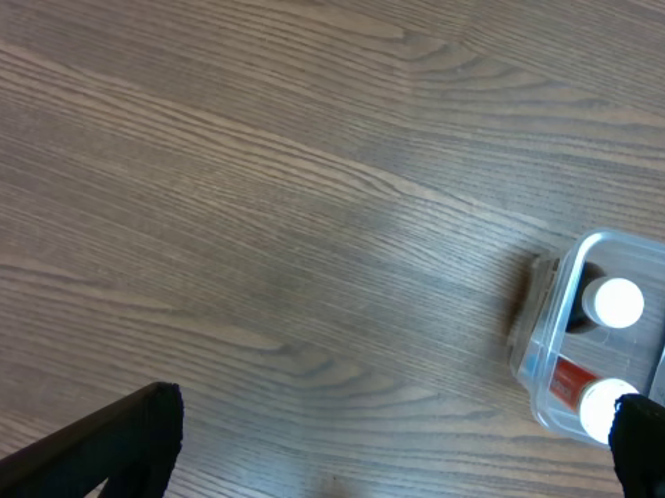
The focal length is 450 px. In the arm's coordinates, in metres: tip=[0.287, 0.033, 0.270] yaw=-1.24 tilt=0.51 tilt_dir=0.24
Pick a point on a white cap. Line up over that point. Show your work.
White cap: at (613, 303)
Going straight down, the gripper lands at: (376, 309)
Offset right in the picture ~ 0.136 m
Offset up in the picture ~ 0.012 m
Picture right, in the arm's axes = (cos(yaw), sin(yaw)) = (cos(-1.24), sin(-1.24)) = (0.325, -0.946)
Picture up, in the arm's axes = (-sin(yaw), cos(yaw)) = (0.946, 0.325)
Move = offset right * picture right + offset up * picture up = 0.136 * (0.325, -0.946) + 0.012 * (0.946, 0.325) = (0.056, -0.125) m
Target = tip + move = (0.287, 0.033) + (0.056, -0.125) = (0.343, -0.092) m
Length of the move = sqrt(0.056**2 + (-0.125)**2) = 0.137 m
Lined up already (within 0.02 m)? 0.137 >= 0.02, so no
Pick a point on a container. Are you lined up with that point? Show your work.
Container: at (622, 353)
Going straight down, the gripper lands at: (376, 309)
Offset right in the picture ~ 0.207 m
Offset up in the picture ~ -0.036 m
Picture right, in the arm's axes = (cos(yaw), sin(yaw)) = (cos(-1.24), sin(-1.24)) = (0.325, -0.946)
Picture up, in the arm's axes = (-sin(yaw), cos(yaw)) = (0.946, 0.325)
Move = offset right * picture right + offset up * picture up = 0.207 * (0.325, -0.946) + (-0.036) * (0.946, 0.325) = (0.033, -0.208) m
Target = tip + move = (0.287, 0.033) + (0.033, -0.208) = (0.320, -0.175) m
Length of the move = sqrt(0.033**2 + (-0.208)**2) = 0.211 m
Lined up (within 0.02 m)? 0.211 >= 0.02, so no
